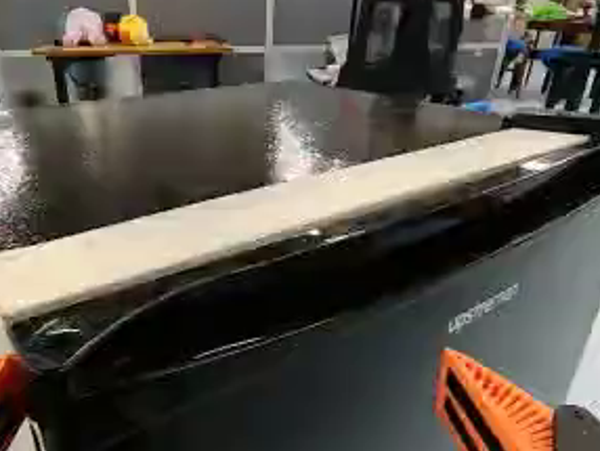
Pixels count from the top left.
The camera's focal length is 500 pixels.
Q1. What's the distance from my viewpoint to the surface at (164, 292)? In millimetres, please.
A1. 163

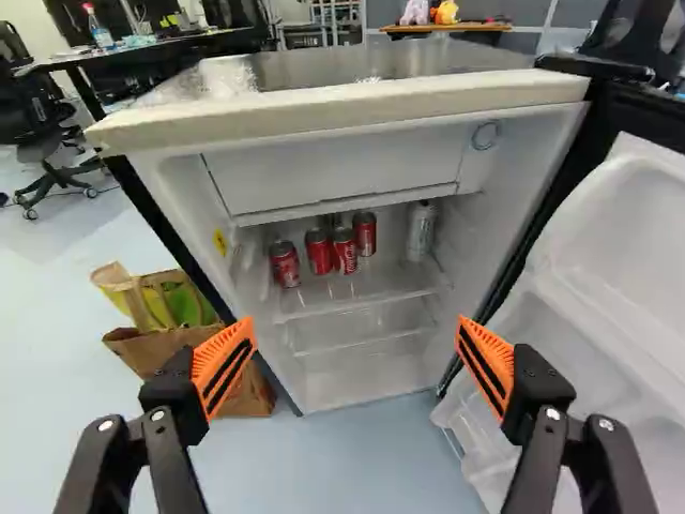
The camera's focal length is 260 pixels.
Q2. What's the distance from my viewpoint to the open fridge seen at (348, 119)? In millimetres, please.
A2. 216

